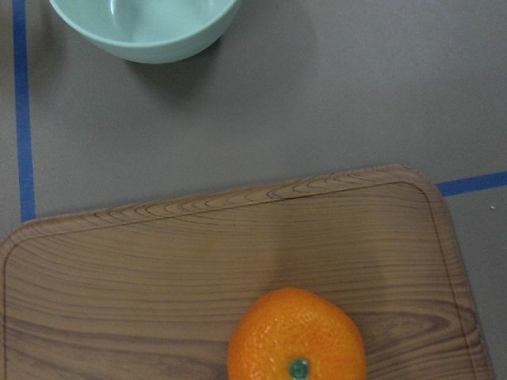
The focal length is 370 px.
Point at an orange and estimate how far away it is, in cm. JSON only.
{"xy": [293, 336], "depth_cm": 17.9}
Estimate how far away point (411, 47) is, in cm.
28.1
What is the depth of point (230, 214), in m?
0.24
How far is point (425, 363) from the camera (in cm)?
22.5
